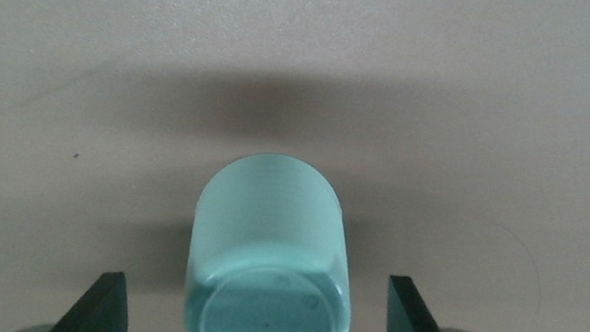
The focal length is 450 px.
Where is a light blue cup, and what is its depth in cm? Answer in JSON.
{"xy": [266, 313], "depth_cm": 13.8}
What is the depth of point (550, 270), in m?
0.236
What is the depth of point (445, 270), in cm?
23.2
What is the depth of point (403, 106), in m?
0.216
